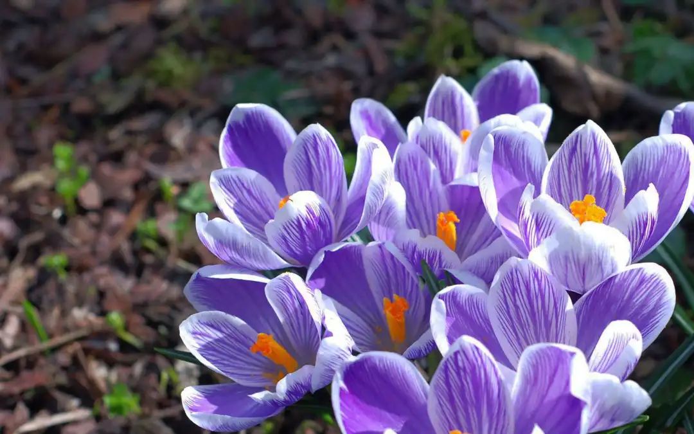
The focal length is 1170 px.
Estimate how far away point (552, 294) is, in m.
0.283
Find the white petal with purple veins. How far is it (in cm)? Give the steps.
Pixel: (583, 254)
Edges: (528, 258), (631, 249)
Size in pixels = sqrt((631 - 528)**2 + (258 - 249)**2) = 103 px
Physical size ~ 2.5 cm
Distance = focal length * physical size / size in pixels = 1170 * 2.5 / 103 = 28.4 cm
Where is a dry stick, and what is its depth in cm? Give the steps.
Pixel: (54, 420)
Edges: (15, 431), (91, 411)
Size in pixels = sqrt((91 - 15)**2 + (431 - 411)**2) = 79 px
Physical size ~ 3.1 cm
Distance = focal length * physical size / size in pixels = 1170 * 3.1 / 79 = 45.9 cm
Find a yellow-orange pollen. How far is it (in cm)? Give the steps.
Pixel: (275, 355)
Edges: (258, 336), (289, 373)
Size in pixels = sqrt((289 - 258)**2 + (373 - 336)**2) = 48 px
Physical size ~ 1.3 cm
Distance = focal length * physical size / size in pixels = 1170 * 1.3 / 48 = 31.7 cm
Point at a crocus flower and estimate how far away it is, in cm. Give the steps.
Pixel: (564, 323)
Edges: (433, 304), (656, 335)
Size in pixels = sqrt((656 - 433)**2 + (335 - 304)**2) = 225 px
Physical size ~ 5.4 cm
Distance = focal length * physical size / size in pixels = 1170 * 5.4 / 225 = 28.1 cm
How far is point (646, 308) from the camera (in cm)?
28.4
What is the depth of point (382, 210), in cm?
30.9
